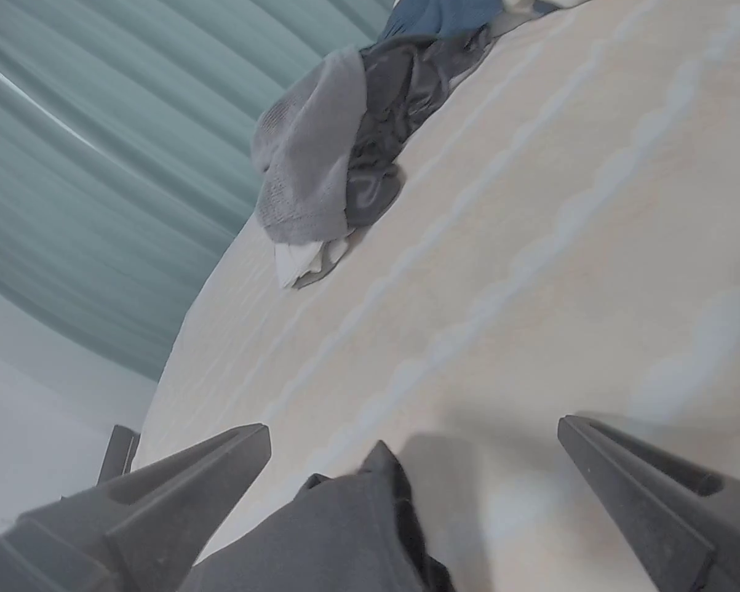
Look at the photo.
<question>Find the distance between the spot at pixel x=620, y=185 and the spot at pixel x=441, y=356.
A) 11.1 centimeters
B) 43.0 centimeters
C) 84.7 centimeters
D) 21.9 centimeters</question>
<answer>A)</answer>
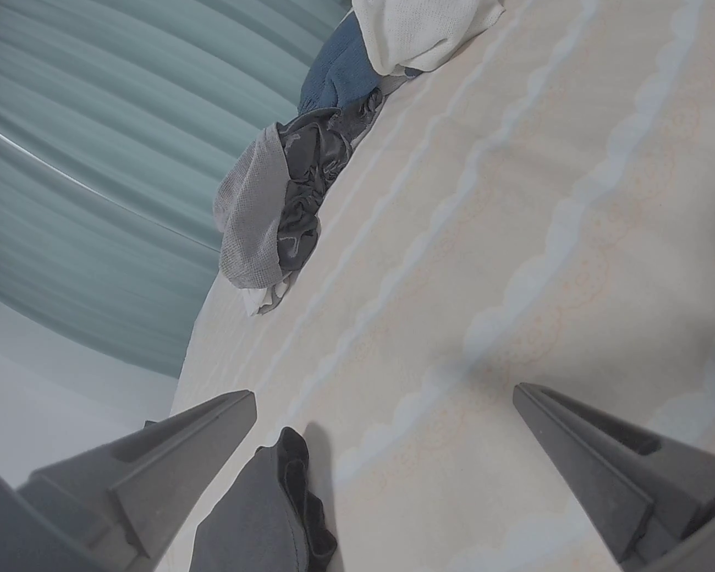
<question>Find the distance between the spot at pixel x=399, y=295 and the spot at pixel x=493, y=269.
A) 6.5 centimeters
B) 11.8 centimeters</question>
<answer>A)</answer>
